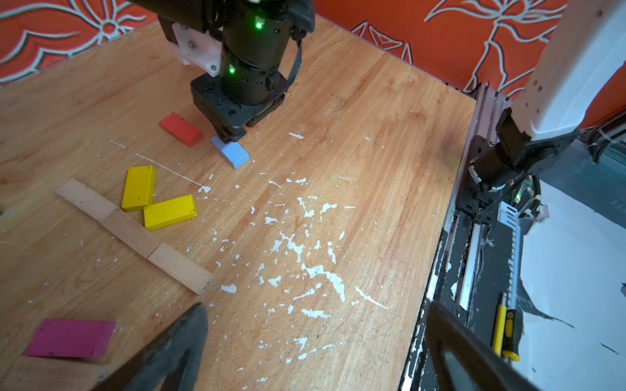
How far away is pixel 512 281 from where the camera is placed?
1.118 feet

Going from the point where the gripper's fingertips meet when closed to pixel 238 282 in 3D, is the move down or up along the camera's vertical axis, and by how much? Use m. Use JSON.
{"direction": "down", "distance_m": 0.061}

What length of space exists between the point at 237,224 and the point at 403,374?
275mm

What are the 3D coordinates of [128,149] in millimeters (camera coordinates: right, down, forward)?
(-288, -57, 336)

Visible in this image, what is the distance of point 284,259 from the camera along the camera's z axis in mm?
301

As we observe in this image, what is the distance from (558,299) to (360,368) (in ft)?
1.103

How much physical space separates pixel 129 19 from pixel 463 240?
0.765m

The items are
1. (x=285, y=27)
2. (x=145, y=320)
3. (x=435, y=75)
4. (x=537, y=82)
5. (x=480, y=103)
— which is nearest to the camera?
(x=285, y=27)

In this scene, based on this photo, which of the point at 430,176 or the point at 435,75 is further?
the point at 435,75

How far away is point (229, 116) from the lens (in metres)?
0.248

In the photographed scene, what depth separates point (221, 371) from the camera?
0.775 ft

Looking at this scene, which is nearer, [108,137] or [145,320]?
[145,320]

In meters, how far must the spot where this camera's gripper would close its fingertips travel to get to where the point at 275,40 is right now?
0.209

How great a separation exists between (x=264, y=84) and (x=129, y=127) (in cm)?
27.1

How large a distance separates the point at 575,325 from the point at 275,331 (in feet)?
1.445

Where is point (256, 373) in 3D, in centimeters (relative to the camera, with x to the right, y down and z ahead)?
(-6.6, 19.0, 24.0)

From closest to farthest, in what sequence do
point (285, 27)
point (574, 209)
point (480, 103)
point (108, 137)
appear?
point (285, 27)
point (108, 137)
point (574, 209)
point (480, 103)

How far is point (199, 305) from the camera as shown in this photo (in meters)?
0.091

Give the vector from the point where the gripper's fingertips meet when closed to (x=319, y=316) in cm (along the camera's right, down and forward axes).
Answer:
(0.4, 10.0, 18.1)

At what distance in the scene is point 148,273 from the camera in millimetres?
267

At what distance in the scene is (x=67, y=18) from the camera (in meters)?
0.391

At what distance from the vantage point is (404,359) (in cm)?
27.0

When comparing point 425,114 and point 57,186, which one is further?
point 425,114

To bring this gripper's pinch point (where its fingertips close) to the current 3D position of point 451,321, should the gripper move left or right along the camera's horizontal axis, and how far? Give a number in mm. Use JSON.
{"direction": "right", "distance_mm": 49}

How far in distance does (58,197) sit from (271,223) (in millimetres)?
279

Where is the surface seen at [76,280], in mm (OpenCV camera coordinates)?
(-276, 99, 252)

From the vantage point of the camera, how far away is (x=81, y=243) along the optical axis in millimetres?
269
